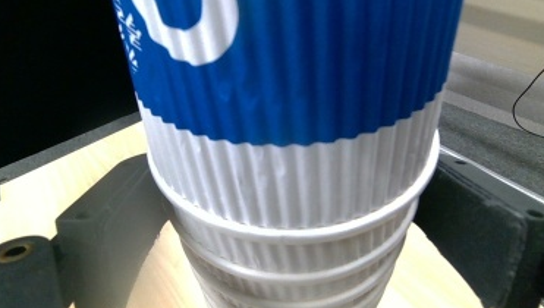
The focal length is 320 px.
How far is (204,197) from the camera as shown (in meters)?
0.060

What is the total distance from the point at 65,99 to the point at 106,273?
37.76 inches

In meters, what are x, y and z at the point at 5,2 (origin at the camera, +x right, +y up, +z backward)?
(-0.582, 0.331, -0.661)

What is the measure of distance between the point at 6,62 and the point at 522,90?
183.2 cm

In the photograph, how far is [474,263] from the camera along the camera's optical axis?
76 mm

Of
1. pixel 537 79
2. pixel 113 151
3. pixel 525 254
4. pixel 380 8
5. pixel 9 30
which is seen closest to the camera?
pixel 380 8

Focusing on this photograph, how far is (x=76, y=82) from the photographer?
2.721 ft

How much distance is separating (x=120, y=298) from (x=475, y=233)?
0.081 metres

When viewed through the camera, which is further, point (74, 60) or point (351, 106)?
point (74, 60)

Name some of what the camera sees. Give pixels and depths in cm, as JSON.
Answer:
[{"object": "blue-banded cup", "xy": [293, 84], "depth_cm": 4.4}]

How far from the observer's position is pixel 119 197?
6.8 centimetres

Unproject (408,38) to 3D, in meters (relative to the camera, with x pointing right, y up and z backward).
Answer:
(0.019, 0.016, -0.044)

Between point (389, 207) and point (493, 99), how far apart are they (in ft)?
5.866

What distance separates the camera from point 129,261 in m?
0.071

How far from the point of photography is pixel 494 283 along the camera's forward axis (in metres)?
0.071

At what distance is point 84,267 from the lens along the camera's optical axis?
0.206ft

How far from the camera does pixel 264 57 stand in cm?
4.2

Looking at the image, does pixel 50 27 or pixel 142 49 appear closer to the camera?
pixel 142 49
